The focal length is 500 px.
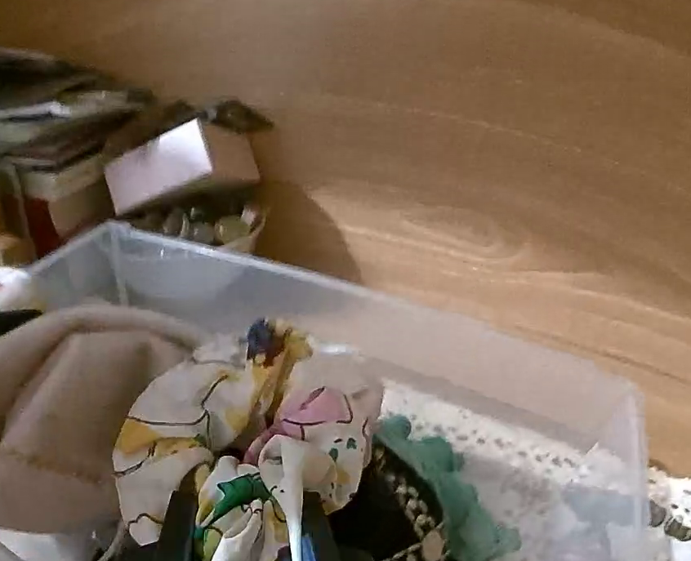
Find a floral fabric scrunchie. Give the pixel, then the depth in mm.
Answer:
[245,434], 111 mm

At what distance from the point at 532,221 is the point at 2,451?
0.976 ft

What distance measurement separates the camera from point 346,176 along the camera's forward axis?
0.324 meters

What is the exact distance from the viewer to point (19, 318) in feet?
0.393

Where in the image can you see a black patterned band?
[408,540]

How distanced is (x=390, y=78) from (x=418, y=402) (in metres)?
0.187

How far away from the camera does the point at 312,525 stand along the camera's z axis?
91 millimetres

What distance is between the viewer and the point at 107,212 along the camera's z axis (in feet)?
0.976

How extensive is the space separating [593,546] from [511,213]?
0.195 metres

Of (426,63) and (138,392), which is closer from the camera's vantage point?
(138,392)

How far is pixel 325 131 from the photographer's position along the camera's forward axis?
0.315 meters

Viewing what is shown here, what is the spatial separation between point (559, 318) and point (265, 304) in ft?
0.671

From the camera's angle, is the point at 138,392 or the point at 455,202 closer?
the point at 138,392

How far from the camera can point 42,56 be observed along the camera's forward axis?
261 millimetres

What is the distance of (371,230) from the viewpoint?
0.335 metres

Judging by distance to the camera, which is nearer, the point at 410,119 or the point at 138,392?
the point at 138,392

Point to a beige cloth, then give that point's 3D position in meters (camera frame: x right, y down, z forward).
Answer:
(42,408), at (-0.072, 0.029, 0.102)

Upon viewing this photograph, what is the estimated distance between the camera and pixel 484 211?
308 mm

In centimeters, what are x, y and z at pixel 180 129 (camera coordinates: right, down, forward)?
(-8.7, -8.8, 26.4)

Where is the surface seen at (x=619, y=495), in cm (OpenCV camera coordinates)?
(9.2, 6.1, 13.5)
